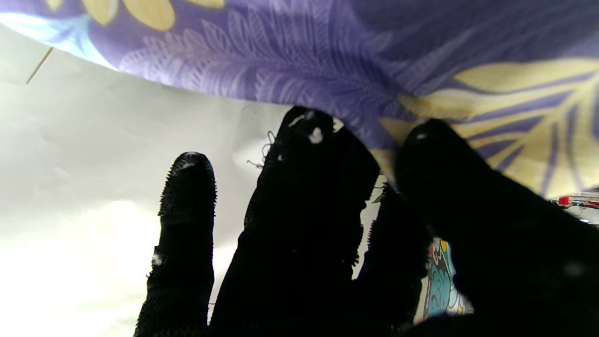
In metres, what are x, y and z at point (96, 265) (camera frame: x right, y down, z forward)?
(-0.338, 0.162, 0.434)

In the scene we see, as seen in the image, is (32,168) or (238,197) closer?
(32,168)

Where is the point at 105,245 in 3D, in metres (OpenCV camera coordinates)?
(-0.324, 0.129, 0.438)

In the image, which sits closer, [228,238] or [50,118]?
[50,118]

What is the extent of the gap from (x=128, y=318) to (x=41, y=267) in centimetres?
18.2

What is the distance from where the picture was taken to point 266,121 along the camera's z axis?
0.698m

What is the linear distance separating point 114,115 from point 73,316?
34.8 cm

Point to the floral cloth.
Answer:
[328, 56]

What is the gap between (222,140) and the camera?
61.3 centimetres

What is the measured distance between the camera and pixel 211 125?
0.581 metres

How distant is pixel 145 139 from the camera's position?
0.477m

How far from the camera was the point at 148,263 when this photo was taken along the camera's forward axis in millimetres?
492

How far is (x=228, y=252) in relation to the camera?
2.010ft

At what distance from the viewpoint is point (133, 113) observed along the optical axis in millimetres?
469

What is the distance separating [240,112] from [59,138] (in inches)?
14.11

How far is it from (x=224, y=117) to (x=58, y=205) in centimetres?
34.9

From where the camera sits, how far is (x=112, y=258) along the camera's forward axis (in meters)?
0.449
